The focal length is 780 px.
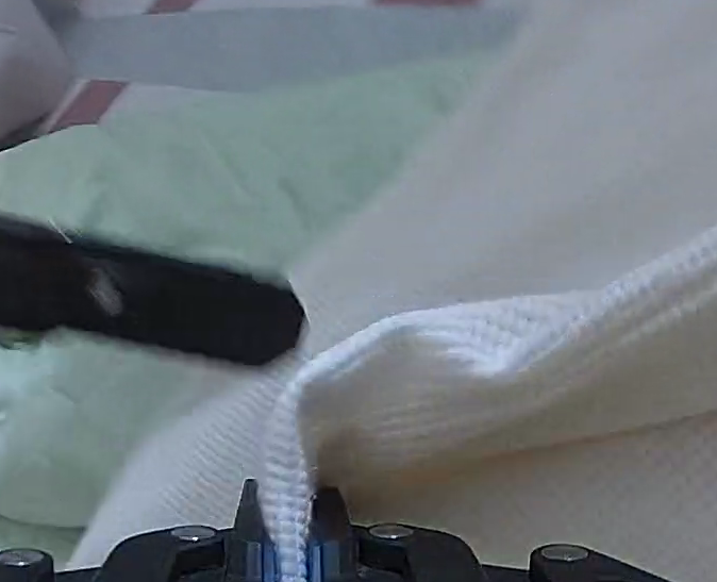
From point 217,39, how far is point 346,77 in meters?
0.132

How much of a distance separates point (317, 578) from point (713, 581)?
2.83 inches

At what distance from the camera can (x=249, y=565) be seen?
0.316ft

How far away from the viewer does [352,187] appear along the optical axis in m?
0.270

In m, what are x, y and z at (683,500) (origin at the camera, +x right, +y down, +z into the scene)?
(0.057, 0.035, 0.126)

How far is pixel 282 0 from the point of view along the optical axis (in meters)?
0.398

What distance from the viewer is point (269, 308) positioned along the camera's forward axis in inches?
5.05

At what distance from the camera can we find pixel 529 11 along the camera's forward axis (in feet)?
0.917

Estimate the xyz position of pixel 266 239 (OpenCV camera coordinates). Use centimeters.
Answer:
(-3.3, -1.8, 28.3)

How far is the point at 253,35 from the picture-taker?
39.4 centimetres

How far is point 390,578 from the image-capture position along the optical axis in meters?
0.095

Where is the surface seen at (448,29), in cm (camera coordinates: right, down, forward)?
(3.7, -10.4, 30.2)

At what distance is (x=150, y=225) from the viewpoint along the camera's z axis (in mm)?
327

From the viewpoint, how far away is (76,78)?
0.523 meters
